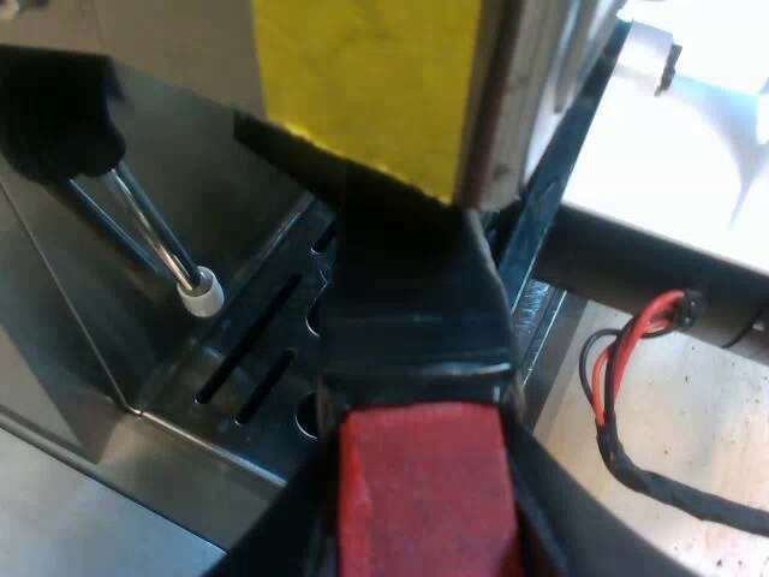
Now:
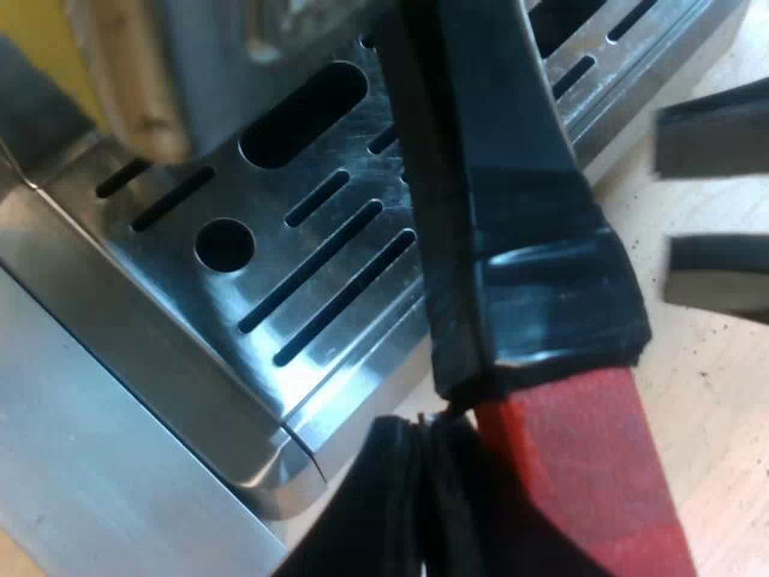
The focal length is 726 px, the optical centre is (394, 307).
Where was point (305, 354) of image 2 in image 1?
hidden
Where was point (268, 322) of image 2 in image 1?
hidden
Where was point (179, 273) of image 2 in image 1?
[292, 451]
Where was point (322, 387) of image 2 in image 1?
hidden
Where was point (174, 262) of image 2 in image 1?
[284, 442]
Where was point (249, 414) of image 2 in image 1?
hidden
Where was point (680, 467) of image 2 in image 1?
out of view
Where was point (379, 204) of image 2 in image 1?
hidden
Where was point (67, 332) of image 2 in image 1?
[200, 539]
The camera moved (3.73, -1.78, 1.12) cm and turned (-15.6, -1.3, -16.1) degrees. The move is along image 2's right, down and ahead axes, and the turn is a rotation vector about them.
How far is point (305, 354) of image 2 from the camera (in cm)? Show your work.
In image 1: hidden, so can't triangulate
Depth ≈ 23.0 cm
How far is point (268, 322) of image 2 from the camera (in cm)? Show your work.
In image 1: hidden, so can't triangulate
Depth ≈ 23.1 cm
